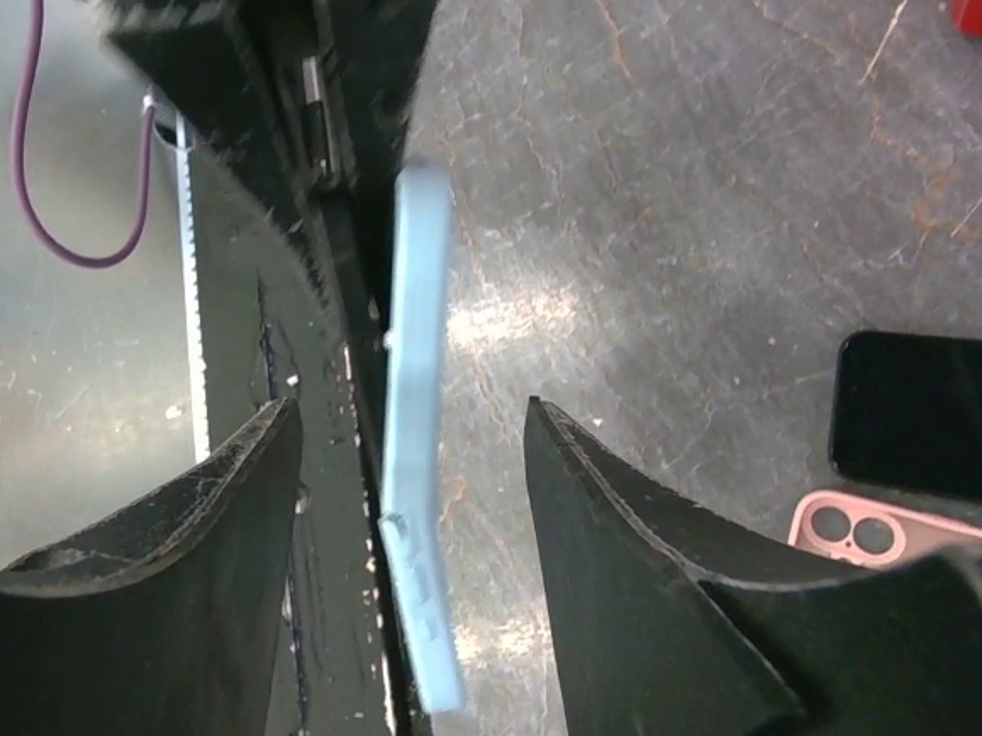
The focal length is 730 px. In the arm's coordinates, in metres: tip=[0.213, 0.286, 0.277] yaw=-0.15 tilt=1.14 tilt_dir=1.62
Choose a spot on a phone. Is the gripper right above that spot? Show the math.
Phone: pixel (977, 421)
Where the gripper would land: (451, 425)
Gap right in the picture ≈ 0.159 m
Gap up in the picture ≈ 0.013 m
Picture right, in the arm's axes = (cos(yaw), sin(yaw)) = (cos(-0.15), sin(-0.15)) = (0.989, -0.149)
Picture up, in the arm's axes = (-sin(yaw), cos(yaw)) = (0.149, 0.989)
Move = gap right × picture right + gap up × picture up = 0.159 × (0.989, -0.149) + 0.013 × (0.149, 0.989) = (0.159, -0.011) m
Goal = tip + move = (0.213, 0.286) + (0.159, -0.011) = (0.372, 0.275) m
Length of the move = √(0.159² + (-0.011)²) = 0.159 m
Lined up (within 0.02 m)? 0.159 ≥ 0.02, so no
